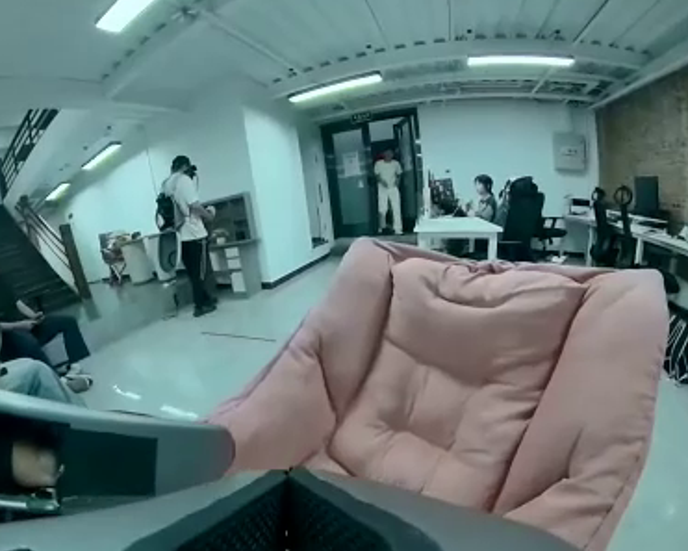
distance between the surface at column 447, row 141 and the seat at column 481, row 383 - 16 ft.
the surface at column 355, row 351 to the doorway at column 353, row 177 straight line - 16 ft.
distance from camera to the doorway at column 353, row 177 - 17 ft.
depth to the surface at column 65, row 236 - 10 ft.
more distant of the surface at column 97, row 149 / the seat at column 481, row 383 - The surface at column 97, row 149.
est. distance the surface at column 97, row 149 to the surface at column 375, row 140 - 15 ft.
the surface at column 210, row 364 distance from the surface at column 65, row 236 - 13 ft.
